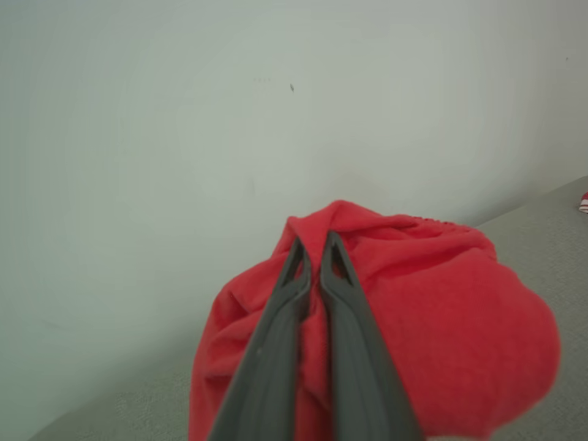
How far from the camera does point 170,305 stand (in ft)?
1.454

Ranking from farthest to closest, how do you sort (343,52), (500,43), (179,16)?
(500,43)
(343,52)
(179,16)

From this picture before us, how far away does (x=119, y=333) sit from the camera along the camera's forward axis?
431 millimetres

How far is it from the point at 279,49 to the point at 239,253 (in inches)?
11.00

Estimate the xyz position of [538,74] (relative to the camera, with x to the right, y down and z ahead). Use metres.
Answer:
(0.472, -0.282, 0.528)

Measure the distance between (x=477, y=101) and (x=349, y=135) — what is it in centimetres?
26.6

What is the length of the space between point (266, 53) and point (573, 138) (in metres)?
0.790

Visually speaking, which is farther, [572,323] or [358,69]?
[358,69]

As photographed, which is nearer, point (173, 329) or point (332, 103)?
point (332, 103)

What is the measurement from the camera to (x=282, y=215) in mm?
448

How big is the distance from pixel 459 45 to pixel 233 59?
349 mm

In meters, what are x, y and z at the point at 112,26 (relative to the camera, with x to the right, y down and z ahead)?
(-0.172, -0.185, 0.277)

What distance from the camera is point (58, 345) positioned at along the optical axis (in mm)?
403

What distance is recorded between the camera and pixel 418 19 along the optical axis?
38.9 centimetres

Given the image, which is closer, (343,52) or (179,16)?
(179,16)

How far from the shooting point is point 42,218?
32.9 centimetres

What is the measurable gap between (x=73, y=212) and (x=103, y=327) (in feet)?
0.576

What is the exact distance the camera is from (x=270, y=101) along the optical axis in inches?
14.37

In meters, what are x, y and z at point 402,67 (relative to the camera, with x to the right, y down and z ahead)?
(0.155, -0.221, 0.413)

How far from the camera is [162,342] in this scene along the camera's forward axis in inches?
18.42

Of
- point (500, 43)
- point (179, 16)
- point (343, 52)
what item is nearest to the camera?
point (179, 16)

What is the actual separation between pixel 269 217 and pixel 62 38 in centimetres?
29.5

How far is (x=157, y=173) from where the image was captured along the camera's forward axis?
1.160 feet
